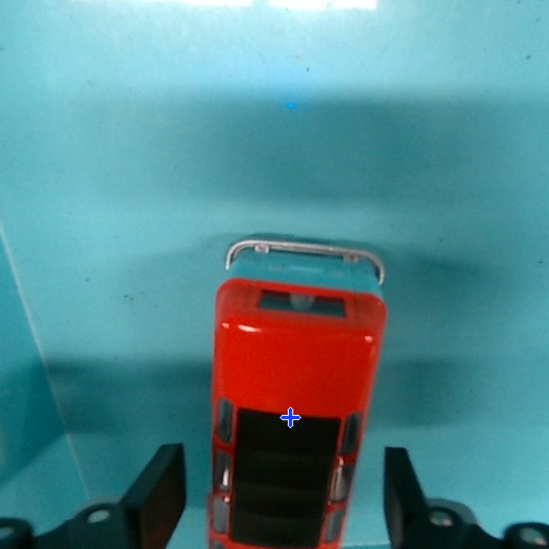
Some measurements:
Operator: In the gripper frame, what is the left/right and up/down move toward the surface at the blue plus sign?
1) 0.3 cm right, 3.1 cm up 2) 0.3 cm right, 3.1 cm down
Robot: 1
